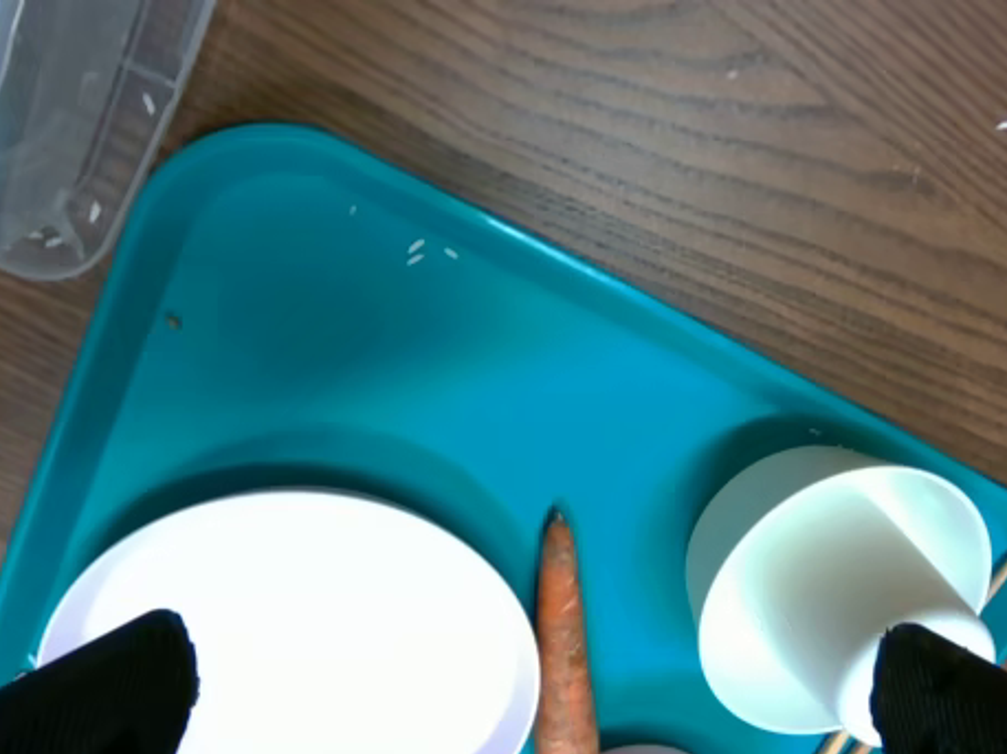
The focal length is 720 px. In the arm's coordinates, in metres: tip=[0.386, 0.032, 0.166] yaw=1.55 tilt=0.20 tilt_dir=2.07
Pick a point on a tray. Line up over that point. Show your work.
Tray: at (462, 381)
Going straight down, the gripper lands at: (449, 325)
Gap right in the picture ≈ 0.004 m
Gap up in the picture ≈ -0.021 m
Picture right, in the arm's axes = (cos(yaw), sin(yaw)) = (cos(1.55), sin(1.55)) = (0.021, 1.000)
Picture up, in the arm's axes = (-sin(yaw), cos(yaw)) = (-1.000, 0.021)
Move = gap right × picture right + gap up × picture up = 0.004 × (0.021, 1.000) + (-0.021) × (-1.000, 0.021) = (0.021, 0.004) m
New position = tip + move = (0.386, 0.032) + (0.021, 0.004) = (0.407, 0.036) m
Length of the move = √(0.021² + 0.004²) = 0.021 m
Already lined up (within 0.02 m)? 0.021 ≥ 0.02, so no
